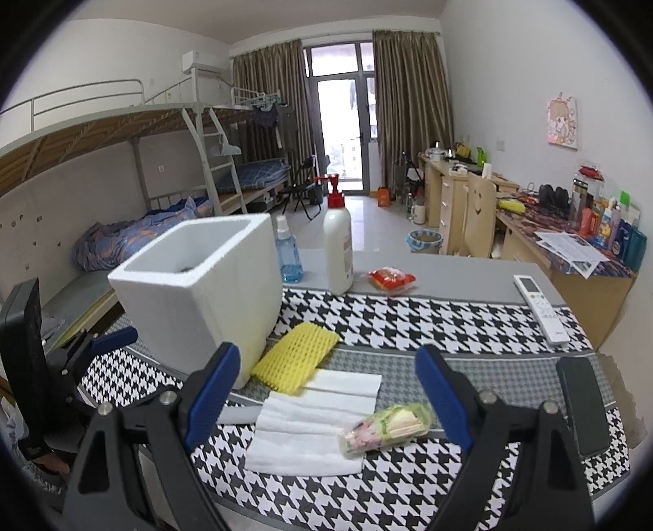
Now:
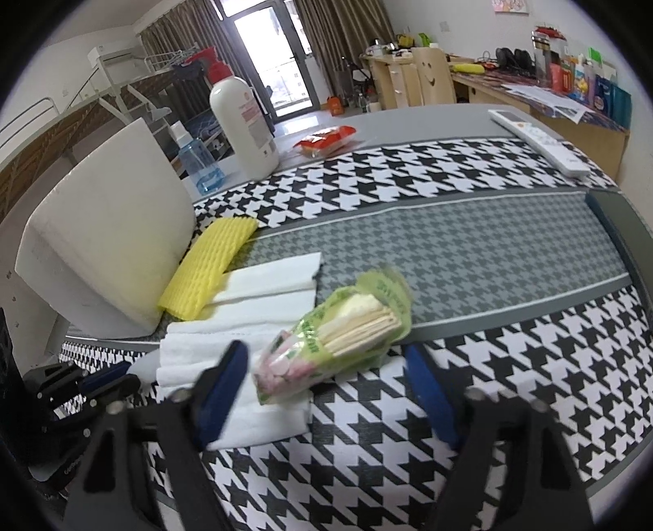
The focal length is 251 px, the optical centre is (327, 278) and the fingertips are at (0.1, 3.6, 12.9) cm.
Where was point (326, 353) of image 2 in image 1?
[389, 435]
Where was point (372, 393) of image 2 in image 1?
[398, 458]
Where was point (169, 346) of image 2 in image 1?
[272, 405]
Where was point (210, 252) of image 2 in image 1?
[306, 349]
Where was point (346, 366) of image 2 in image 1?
[391, 443]
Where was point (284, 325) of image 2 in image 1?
[357, 415]
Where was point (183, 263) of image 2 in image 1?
[277, 347]
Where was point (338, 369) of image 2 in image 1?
[386, 444]
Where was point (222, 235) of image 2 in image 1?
[315, 340]
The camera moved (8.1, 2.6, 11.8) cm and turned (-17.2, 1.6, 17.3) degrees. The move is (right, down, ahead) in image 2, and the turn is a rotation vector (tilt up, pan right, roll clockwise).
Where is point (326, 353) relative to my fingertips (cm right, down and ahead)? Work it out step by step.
Match in image 1: (389, 435)
Lens distortion: too large to triangulate
Depth by eye ≈ 10.3 cm
Right of the camera = (x - centre x) × depth / focal length = (326 - 327) × 10.3 / 251 = 0.0 cm
Down from the camera = (y - centre y) × depth / focal length = (353 - 278) × 10.3 / 251 = 3.1 cm
From the fingertips = (right, down, depth) - fingertips = (0.0, 3.1, 10.3) - (0.1, 3.6, 12.9) = (-0.1, -0.5, -2.6) cm
If I closed now, would that point be between the fingertips? maybe
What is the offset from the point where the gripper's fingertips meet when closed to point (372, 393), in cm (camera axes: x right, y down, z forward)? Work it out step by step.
Match in image 1: (398, 458)
Lens distortion: too large to triangulate
Depth by eye ≈ 11.9 cm
Right of the camera ≈ 2.3 cm
Down from the camera ≈ 6.0 cm
From the fingertips = (right, down, depth) - fingertips = (2.3, 6.0, 11.9) - (0.1, 3.6, 12.9) = (2.2, 2.4, -1.0) cm
If I closed now, would that point be between the fingertips? no
